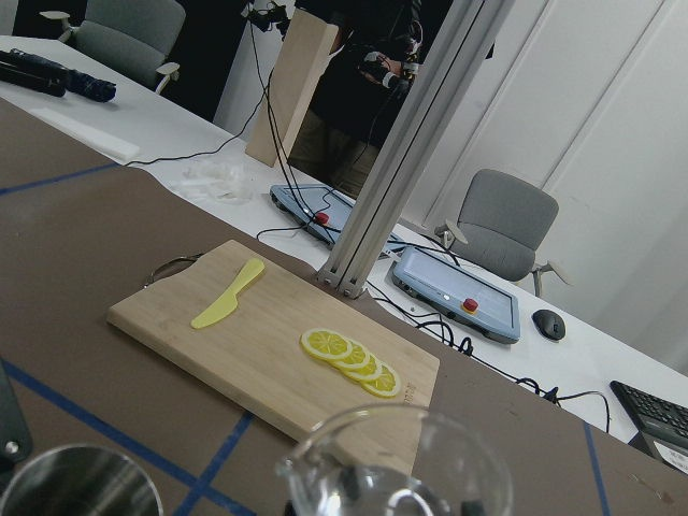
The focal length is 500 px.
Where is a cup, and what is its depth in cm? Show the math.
Location: (75, 484)
Edges: (11, 479), (151, 479)
Apparent span = 151 - 11 = 140 px
Actual span ≈ 4.8 cm
Depth = focal length × actual span / apparent span = 500 × 4.8 / 140 = 17.1 cm
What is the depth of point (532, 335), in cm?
113.3
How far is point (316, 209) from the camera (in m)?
1.157
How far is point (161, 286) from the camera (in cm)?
54.0
